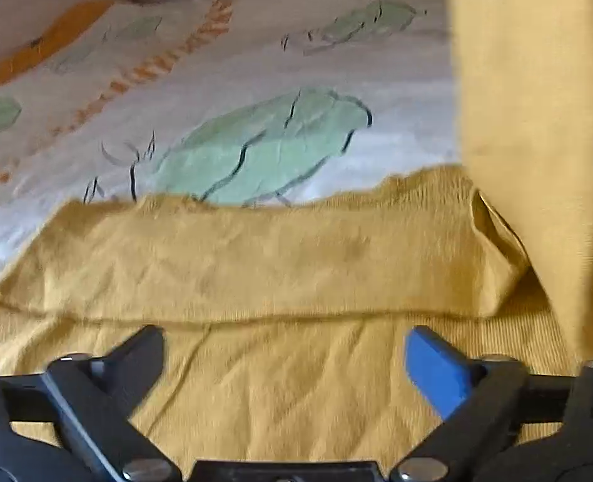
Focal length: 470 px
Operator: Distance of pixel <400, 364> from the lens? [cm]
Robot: 18.5 cm.
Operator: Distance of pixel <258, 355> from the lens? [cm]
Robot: 21.0 cm.
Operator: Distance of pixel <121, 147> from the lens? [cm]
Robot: 53.3 cm.
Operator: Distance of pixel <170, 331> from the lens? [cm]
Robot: 24.0 cm.
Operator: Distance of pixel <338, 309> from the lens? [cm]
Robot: 22.1 cm.
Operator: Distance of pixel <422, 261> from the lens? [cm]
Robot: 23.4 cm.
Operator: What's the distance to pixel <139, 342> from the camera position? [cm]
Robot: 11.4 cm.
